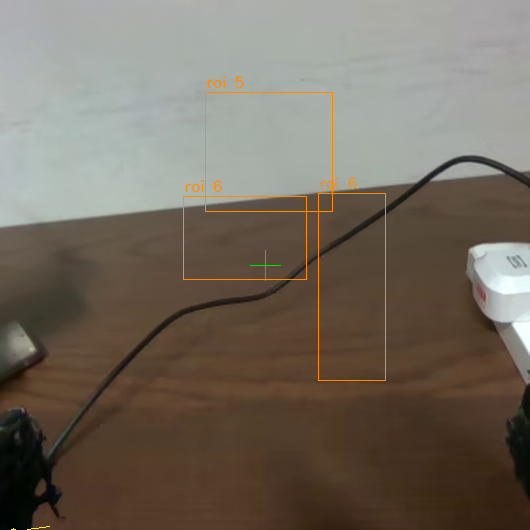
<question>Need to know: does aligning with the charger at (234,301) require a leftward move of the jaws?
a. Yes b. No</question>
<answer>a</answer>
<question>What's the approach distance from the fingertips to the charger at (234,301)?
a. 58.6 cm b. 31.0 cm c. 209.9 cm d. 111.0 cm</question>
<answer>b</answer>
